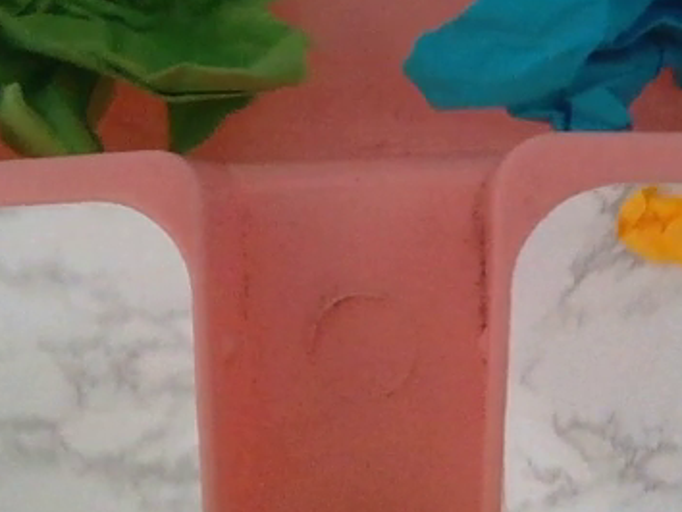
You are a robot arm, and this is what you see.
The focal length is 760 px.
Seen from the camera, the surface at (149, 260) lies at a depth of 484mm.
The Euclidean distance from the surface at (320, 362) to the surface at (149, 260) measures 436mm.
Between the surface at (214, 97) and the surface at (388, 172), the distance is 51mm.
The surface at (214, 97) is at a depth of 106mm.
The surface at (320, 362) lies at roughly 65mm from the camera.
